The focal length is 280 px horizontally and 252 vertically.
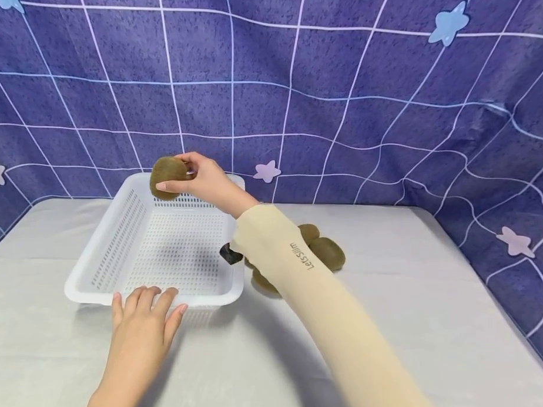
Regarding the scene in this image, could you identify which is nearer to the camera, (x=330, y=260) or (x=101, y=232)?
(x=101, y=232)

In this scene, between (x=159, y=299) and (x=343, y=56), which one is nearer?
(x=159, y=299)

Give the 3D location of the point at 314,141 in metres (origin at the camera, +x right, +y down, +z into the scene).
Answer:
(0.088, -0.143, 0.597)

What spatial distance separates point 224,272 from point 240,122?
12.80 inches

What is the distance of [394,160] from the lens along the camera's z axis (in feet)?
2.089

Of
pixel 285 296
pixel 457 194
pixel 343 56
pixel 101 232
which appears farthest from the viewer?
pixel 457 194

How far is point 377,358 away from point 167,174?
354 millimetres

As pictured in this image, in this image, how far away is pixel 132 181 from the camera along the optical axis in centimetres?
58.1

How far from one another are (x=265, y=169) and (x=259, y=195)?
0.285 ft

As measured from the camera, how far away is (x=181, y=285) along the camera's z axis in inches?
20.06

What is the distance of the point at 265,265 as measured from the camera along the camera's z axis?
33.1cm

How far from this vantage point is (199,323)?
1.504ft

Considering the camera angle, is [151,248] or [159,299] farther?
[151,248]

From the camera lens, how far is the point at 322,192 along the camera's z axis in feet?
2.331

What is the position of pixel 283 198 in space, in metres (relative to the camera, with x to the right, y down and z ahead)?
(0.029, -0.013, 0.704)

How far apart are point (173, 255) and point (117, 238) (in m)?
0.118

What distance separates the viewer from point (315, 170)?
0.651m

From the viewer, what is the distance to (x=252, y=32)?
41.9cm

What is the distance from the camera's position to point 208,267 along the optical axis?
549 mm

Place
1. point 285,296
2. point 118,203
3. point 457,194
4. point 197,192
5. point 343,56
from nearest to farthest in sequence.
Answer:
1. point 285,296
2. point 197,192
3. point 343,56
4. point 118,203
5. point 457,194

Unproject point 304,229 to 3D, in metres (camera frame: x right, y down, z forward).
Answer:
(0.069, 0.059, 0.599)

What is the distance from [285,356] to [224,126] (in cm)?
45.4

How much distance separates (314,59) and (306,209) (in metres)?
0.399
